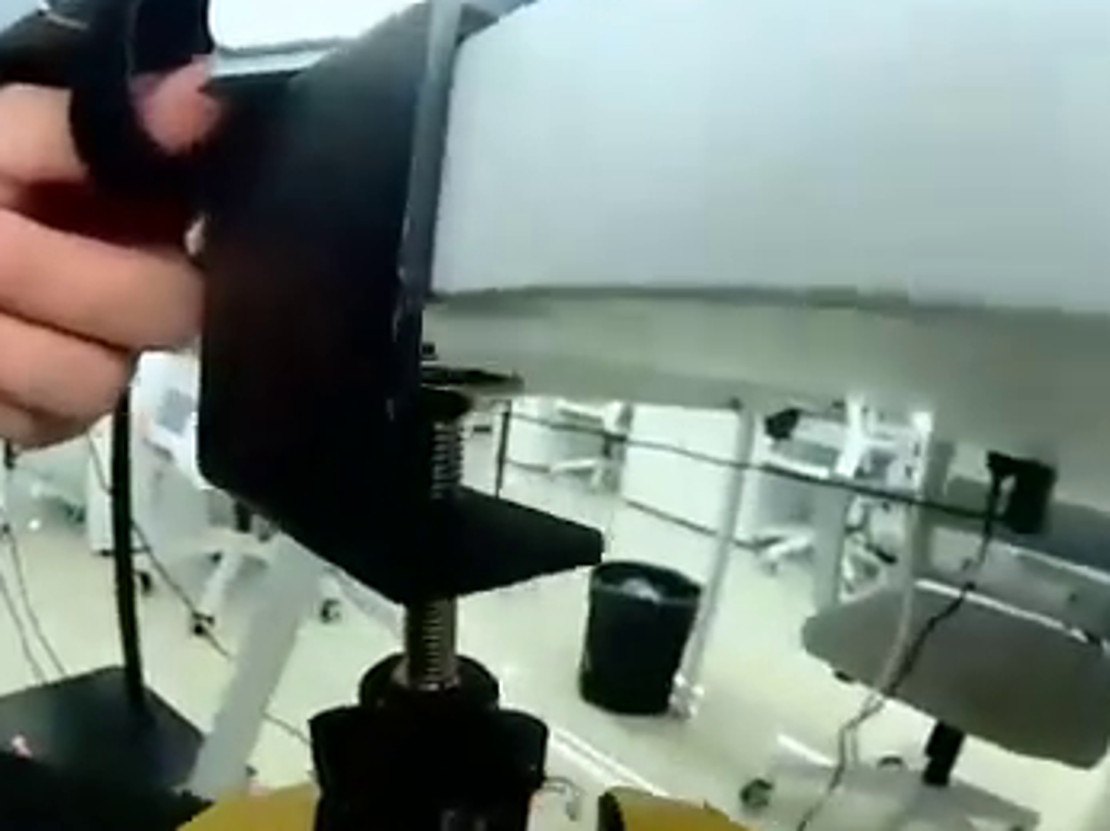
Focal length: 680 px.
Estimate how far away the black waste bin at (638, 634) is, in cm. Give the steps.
Real size ≈ 22.0 cm
Edge pixels: (586, 629), (687, 649)
Apparent size = √((687 - 586)² + (649 - 629)²) = 103 px
Distance = focal length · real size / apparent size = 680 · 22.0 / 103 = 145.2 cm
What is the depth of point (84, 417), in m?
0.12
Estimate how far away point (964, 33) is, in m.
0.02
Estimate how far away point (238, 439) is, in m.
0.08
